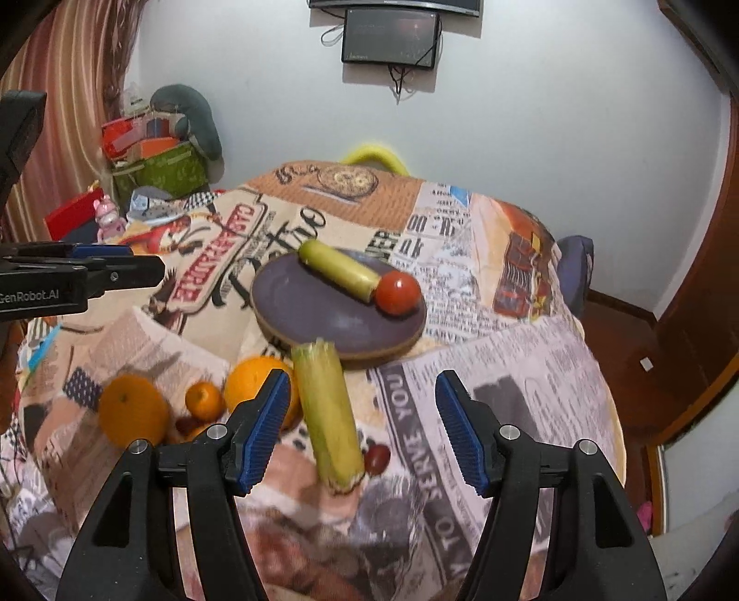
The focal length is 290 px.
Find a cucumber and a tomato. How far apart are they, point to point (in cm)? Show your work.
Cucumber: at (339, 271), depth ≈ 32.3 cm
Tomato: at (396, 287), depth ≈ 29.5 cm
Offset across the image ≈ 6.5 cm
Depth offset = 32.3 − 29.5 = 2.8 cm
Total distance = √(offset across the image² + depth offset²) = √(6.5² + 2.8²) = 7.1 cm
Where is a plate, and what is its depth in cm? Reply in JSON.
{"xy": [323, 318], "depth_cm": 29.8}
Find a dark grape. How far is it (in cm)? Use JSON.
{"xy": [378, 455], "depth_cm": 19.8}
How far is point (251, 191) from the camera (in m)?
0.493
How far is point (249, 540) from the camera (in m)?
0.140
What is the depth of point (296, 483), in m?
0.180
